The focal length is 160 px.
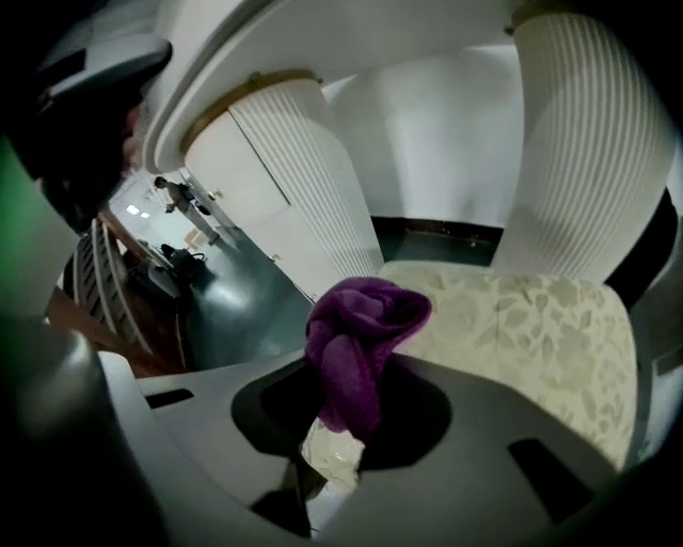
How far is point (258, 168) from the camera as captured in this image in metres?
0.26

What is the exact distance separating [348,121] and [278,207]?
1.674ft

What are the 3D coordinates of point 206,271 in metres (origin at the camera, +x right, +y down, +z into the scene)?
(-1.676, 0.014, 1.664)

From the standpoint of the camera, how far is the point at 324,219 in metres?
0.38

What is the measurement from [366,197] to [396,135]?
333 mm

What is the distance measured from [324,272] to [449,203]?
0.59 m

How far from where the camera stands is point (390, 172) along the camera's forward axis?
0.61 m

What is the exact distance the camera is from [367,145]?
55.7cm

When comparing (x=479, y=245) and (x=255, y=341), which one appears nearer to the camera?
(x=479, y=245)

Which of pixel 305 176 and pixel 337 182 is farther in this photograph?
pixel 337 182

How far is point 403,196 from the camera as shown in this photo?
0.67m

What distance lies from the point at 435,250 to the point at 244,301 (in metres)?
1.23

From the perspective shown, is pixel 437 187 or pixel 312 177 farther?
pixel 437 187

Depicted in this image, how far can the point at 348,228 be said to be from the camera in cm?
44.0

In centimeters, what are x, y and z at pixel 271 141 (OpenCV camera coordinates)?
(-12.8, -23.6, 23.5)

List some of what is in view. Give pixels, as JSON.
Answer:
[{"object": "cloth", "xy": [362, 335]}]

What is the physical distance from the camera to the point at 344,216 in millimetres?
414

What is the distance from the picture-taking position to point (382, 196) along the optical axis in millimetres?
724
